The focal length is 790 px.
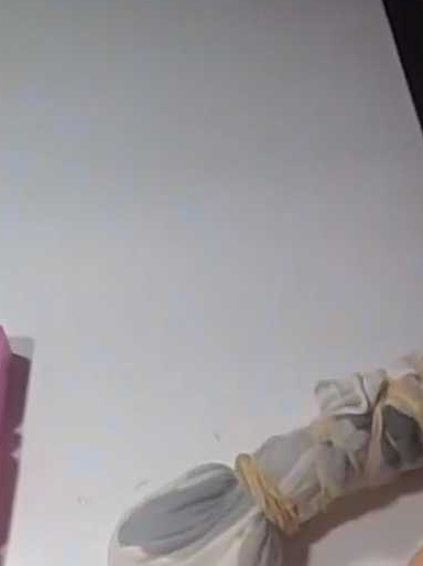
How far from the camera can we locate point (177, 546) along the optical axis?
239 mm

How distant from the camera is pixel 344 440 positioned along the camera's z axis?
24.7 cm

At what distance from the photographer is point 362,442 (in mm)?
245

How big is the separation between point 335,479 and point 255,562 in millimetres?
35

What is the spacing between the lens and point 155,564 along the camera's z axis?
23.9 cm

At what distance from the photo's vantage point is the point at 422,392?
25.7 centimetres

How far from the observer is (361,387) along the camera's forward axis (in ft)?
0.85

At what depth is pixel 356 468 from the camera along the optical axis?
245 mm

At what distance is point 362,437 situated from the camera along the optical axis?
0.24 meters

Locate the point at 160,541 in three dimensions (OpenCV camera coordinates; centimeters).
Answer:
(-1.6, 7.9, 24.0)

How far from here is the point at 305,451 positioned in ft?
0.81

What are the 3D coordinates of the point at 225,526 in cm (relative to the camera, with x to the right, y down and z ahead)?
(0.4, 7.5, 23.9)

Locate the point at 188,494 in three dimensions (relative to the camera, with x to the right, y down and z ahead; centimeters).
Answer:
(-0.7, 6.6, 24.5)
